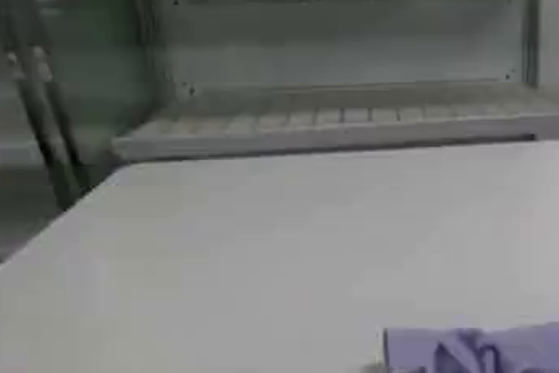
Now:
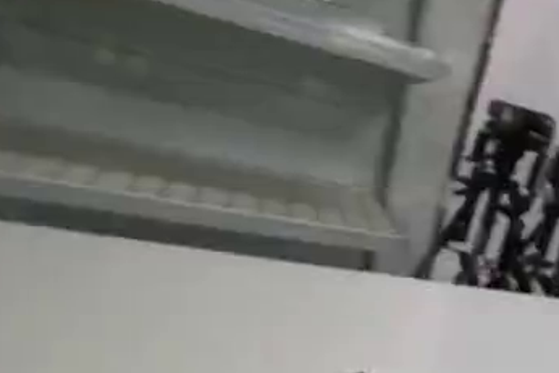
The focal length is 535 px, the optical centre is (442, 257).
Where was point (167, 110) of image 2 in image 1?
[320, 47]
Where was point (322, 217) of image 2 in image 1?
[485, 111]
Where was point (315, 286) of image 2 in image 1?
[521, 160]
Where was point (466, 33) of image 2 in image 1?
out of view
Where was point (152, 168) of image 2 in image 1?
[323, 104]
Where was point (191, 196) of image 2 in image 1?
[366, 118]
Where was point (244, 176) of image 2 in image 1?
[401, 93]
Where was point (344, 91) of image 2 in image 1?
out of view
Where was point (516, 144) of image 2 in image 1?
out of view
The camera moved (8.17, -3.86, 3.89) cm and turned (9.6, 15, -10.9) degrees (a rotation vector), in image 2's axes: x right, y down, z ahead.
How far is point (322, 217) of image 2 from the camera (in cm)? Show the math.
Same point in image 1: (485, 111)
Lens distortion: small
Corrected for the turn = (485, 111) rotated by (-9.6, -15, 10.9) degrees = (363, 200)
Parallax in x = 363 - 322 = 41 px
Pixels from centre = 363 - 442 = -79 px
Depth = (focal length · move right - pixels from centre · move ahead) / parallax = (535 · 8.17 - (-79) · 3.89) / 41 = (4370.95 - (-307.31)) / 41 = 4678.26 / 41 = 114.1 cm
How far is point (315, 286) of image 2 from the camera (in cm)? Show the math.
Same point in image 1: (521, 160)
Lens distortion: small
Corrected for the turn = (521, 160) rotated by (-9.6, -15, 10.9) degrees = (389, 254)
Parallax in x = 389 - 315 = 74 px
Pixels from centre = 389 - 442 = -53 px
Depth = (focal length · move right - pixels from centre · move ahead) / parallax = (535 · 8.17 - (-53) · 3.89) / 74 = (4370.95 - (-206.17)) / 74 = 4577.12 / 74 = 61.9 cm
